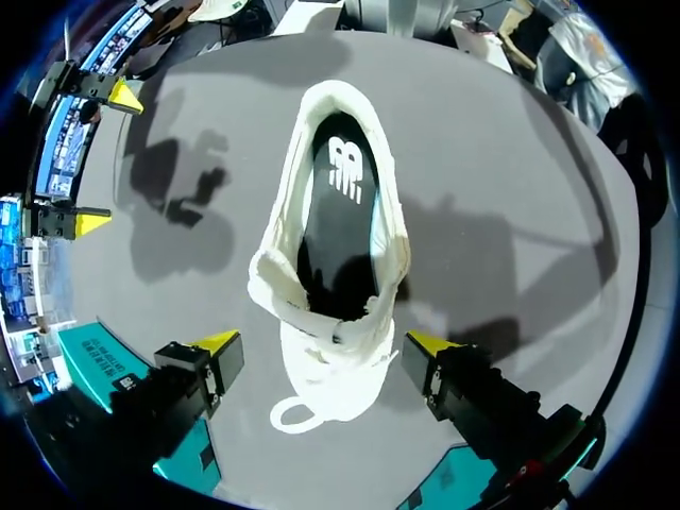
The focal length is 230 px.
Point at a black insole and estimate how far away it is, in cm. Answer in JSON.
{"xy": [336, 217], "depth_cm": 19.5}
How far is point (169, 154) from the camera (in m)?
0.26
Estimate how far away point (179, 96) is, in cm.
26.3
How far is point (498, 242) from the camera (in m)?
0.20
